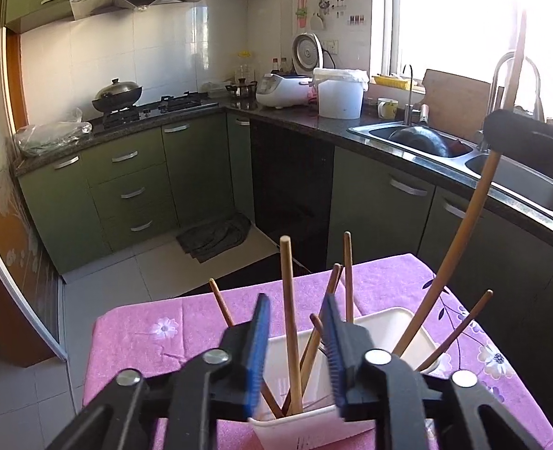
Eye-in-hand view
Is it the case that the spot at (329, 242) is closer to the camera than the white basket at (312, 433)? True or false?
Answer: false
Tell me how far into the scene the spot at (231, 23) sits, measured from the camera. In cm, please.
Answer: I'd say 179.5cm.
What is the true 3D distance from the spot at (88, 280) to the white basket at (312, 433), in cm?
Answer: About 175.2cm.
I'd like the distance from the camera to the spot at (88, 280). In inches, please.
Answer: Roughly 57.5in from the viewpoint.
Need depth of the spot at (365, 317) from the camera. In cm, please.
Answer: It's 20.4cm away.
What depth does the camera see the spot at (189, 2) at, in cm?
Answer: It's about 152.6cm away.
